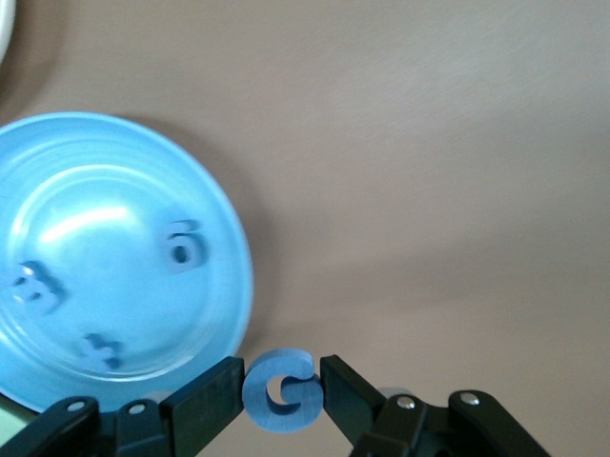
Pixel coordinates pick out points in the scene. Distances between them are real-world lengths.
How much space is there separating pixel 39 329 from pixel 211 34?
0.746 ft

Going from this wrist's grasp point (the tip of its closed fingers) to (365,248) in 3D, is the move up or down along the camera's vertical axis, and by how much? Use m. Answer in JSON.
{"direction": "up", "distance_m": 0.048}

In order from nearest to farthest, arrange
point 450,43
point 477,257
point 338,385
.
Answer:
point 338,385 → point 450,43 → point 477,257

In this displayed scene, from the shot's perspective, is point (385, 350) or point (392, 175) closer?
point (392, 175)

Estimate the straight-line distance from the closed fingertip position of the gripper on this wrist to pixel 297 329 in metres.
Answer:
0.093

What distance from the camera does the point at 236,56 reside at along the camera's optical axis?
225 millimetres

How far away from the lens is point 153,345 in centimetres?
25.3

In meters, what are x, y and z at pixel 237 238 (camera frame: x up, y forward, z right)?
(-0.005, 0.222, -0.042)

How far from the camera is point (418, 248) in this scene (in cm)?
24.6

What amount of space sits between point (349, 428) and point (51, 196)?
0.238m

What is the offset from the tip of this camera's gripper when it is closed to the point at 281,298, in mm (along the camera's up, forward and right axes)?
(13, 88, -7)

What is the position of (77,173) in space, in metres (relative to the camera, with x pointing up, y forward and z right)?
(0.036, 0.232, -0.146)

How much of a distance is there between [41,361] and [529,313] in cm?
34.0

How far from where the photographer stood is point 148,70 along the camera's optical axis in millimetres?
227

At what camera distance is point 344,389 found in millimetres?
123

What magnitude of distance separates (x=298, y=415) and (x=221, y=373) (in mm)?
33

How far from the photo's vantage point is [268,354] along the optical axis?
140 mm

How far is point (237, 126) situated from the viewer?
0.763ft

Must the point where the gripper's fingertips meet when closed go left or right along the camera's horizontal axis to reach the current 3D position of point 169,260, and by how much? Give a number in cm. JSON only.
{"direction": "left", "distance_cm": 7.7}

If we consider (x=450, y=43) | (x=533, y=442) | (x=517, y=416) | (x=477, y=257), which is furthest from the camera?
(x=517, y=416)

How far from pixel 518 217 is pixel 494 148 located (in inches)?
1.95

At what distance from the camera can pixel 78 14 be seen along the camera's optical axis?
0.221 m

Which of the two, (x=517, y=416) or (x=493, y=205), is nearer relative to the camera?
(x=493, y=205)

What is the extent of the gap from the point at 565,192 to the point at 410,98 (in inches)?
4.76

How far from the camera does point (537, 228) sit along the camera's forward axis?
0.802 ft

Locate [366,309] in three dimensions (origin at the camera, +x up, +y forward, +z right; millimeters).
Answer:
(-55, 254, 41)

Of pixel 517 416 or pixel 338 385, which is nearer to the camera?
pixel 338 385
